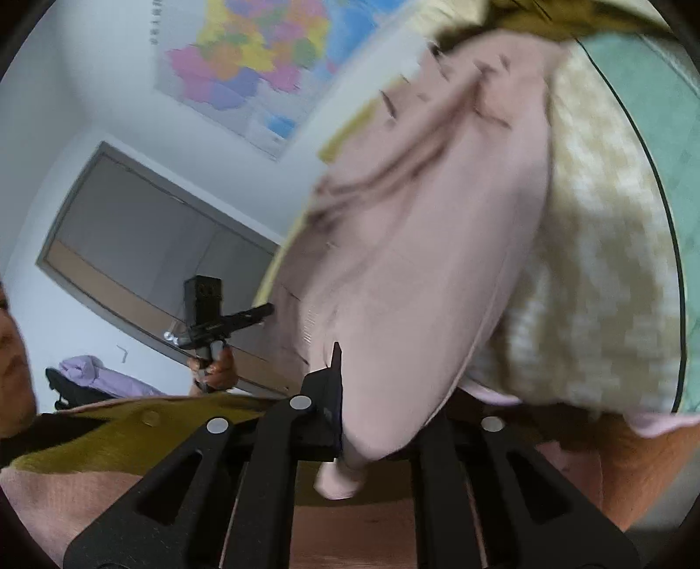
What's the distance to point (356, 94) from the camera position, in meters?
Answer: 0.521 meters
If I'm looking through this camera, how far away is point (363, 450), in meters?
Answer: 0.067 meters
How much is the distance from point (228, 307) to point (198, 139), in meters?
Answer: 0.942 meters
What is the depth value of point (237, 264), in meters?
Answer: 1.511 meters
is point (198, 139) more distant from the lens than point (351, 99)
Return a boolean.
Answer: True
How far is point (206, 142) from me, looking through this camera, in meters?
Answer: 0.888 meters
